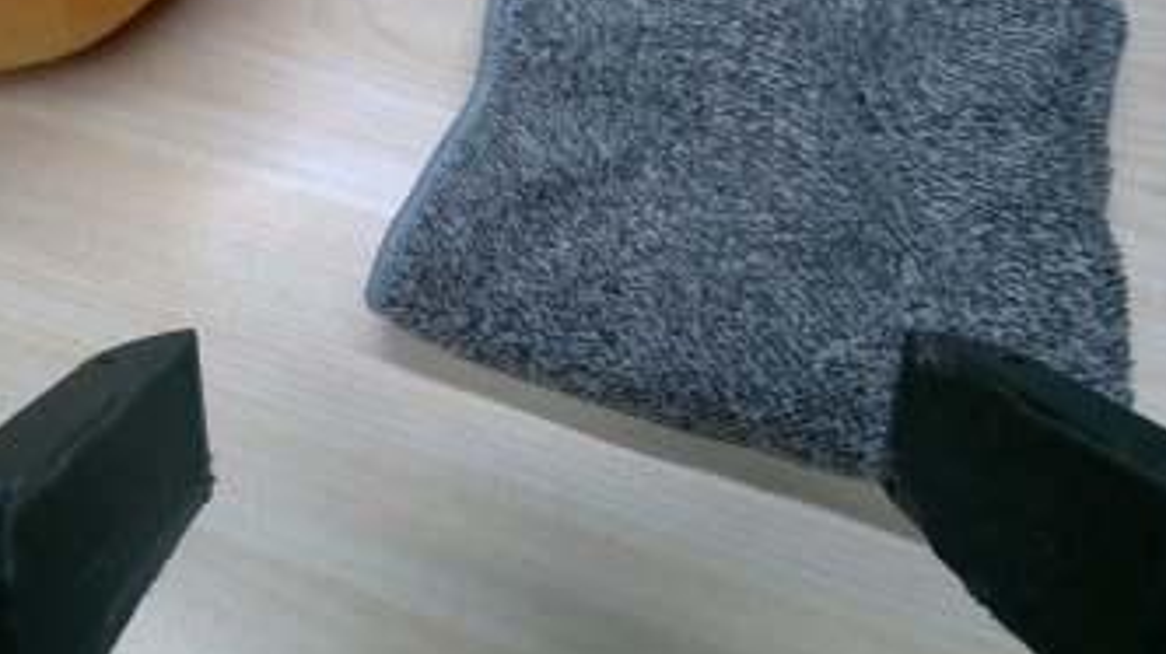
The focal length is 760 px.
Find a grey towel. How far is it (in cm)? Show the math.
Position in the image: (803, 152)
Opposite edges: (434, 152), (1104, 209)
Span in pixels = √((1104 − 434)² + (209 − 152)²) = 672 px
Real span ≈ 13.5 cm
Depth = focal length × real span / span in pixels = 760 × 13.5 / 672 = 15.3 cm
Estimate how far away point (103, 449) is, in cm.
6.8
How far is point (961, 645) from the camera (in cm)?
13.6
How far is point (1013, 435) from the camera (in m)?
0.071
